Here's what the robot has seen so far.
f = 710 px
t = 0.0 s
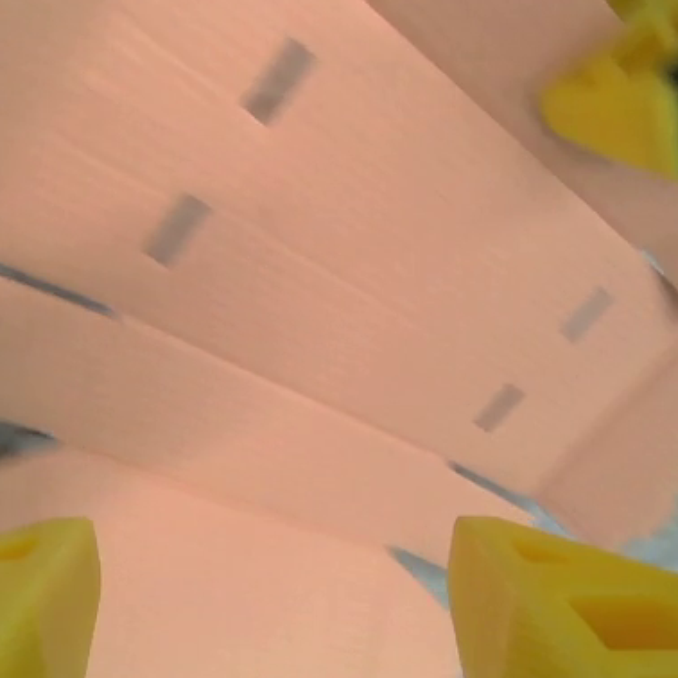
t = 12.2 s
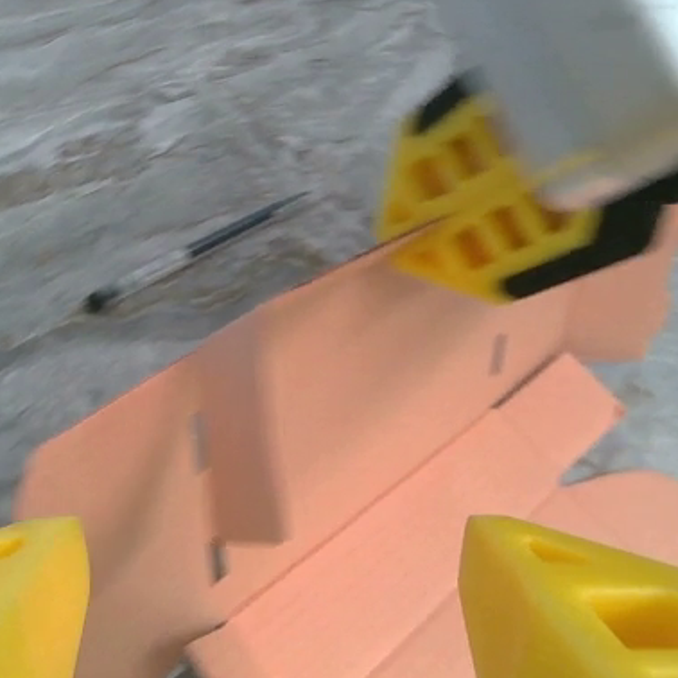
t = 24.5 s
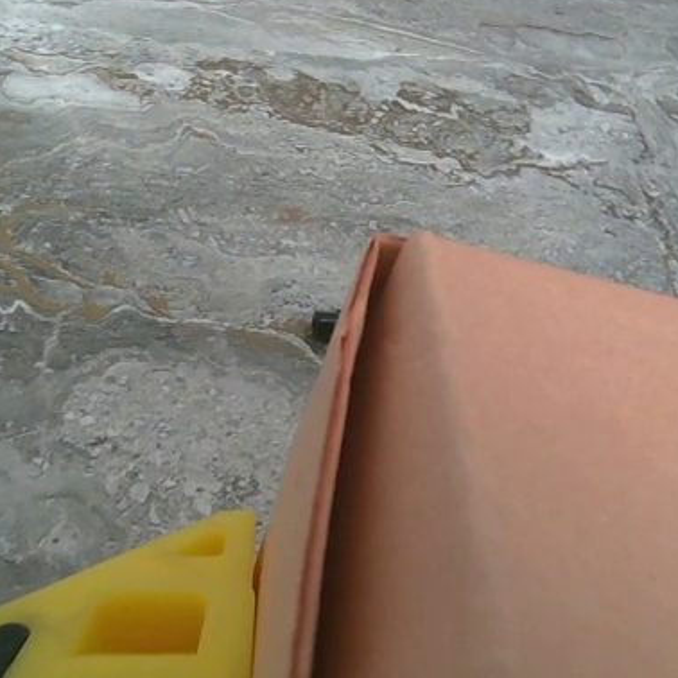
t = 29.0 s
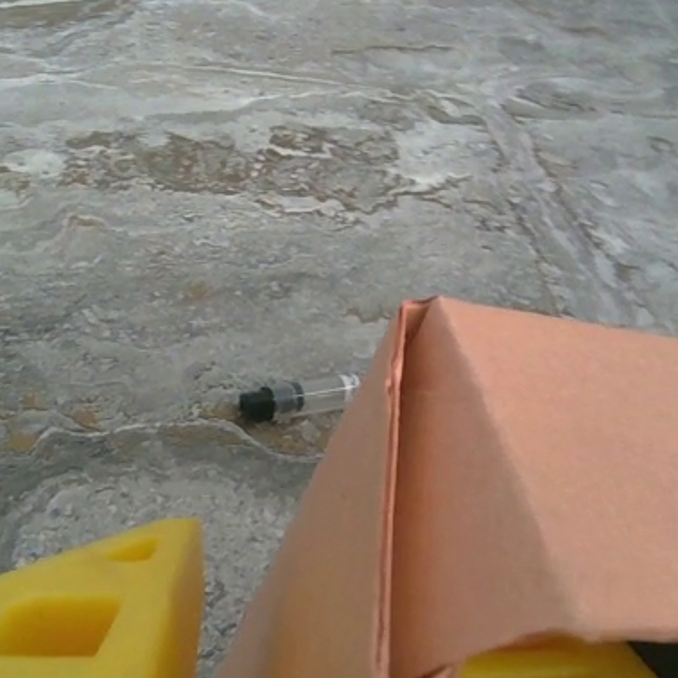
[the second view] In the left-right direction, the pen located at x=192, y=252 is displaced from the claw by 3.8 cm to the left.
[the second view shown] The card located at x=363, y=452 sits 14.8 cm from the gripper's fingertips.
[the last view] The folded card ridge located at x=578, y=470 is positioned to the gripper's right.
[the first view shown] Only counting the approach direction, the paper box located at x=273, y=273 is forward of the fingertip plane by 11.3 cm.
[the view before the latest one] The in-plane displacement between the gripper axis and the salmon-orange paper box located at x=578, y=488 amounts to 2.6 cm to the right and 3.1 cm up.
